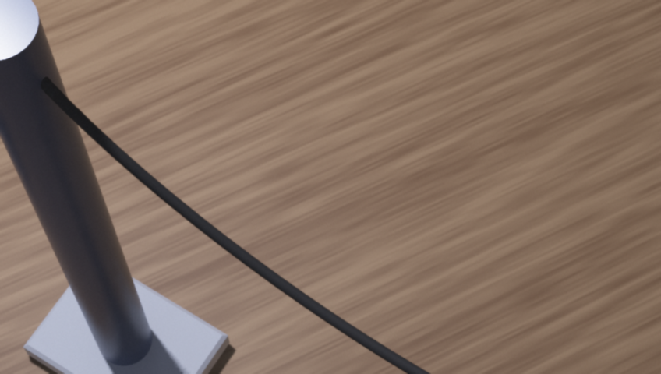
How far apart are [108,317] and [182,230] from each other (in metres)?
0.118

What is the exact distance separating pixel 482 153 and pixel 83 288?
0.256m

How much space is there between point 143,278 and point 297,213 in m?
0.088

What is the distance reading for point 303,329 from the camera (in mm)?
760

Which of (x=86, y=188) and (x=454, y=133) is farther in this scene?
(x=454, y=133)

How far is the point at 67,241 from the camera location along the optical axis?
1.946 feet

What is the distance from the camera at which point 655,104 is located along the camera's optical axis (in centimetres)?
81.3

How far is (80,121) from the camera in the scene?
1.627 feet

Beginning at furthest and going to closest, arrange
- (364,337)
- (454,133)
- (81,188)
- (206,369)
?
(454,133), (206,369), (81,188), (364,337)

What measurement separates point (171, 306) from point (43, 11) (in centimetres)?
20.4

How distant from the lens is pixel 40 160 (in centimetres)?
52.7

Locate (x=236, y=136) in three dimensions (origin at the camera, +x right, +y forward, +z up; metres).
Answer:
(-0.051, 0.807, 0.027)

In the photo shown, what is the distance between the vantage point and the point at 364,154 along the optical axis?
0.802 meters

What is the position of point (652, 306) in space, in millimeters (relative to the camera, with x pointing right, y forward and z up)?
(166, 763, -62)

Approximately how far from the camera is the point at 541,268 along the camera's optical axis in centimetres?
77.3

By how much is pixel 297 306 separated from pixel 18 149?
0.272m

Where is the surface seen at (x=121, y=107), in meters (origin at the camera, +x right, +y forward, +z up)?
(-0.115, 0.816, 0.044)

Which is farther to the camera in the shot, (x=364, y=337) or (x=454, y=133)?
(x=454, y=133)

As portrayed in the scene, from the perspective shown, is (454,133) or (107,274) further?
(454,133)

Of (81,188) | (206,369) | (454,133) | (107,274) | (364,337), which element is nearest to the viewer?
(364,337)

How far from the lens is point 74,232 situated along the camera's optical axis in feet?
1.923

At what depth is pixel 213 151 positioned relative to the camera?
804mm

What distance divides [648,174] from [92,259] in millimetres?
327
